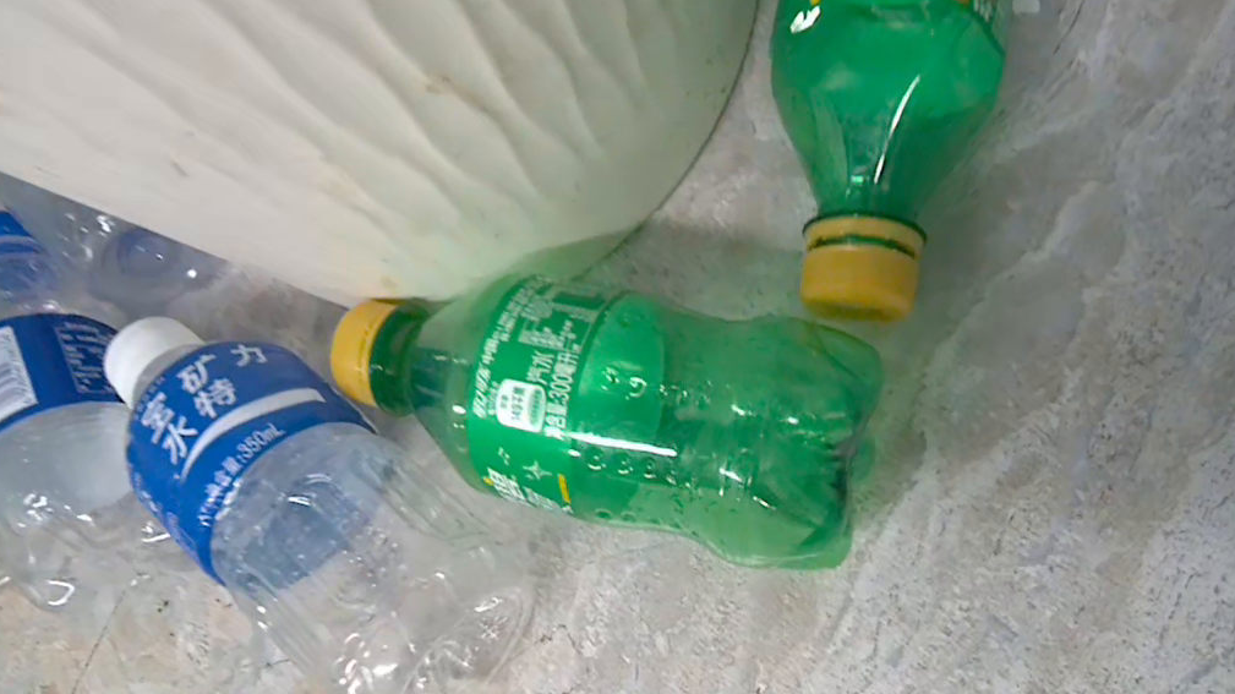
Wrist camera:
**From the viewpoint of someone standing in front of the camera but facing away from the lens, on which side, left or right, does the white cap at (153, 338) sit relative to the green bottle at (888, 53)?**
left

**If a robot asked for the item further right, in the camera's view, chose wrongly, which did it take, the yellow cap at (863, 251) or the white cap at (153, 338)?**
the white cap

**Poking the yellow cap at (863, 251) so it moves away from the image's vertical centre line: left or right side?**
left

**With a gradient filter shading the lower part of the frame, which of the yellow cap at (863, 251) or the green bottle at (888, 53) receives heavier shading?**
the yellow cap

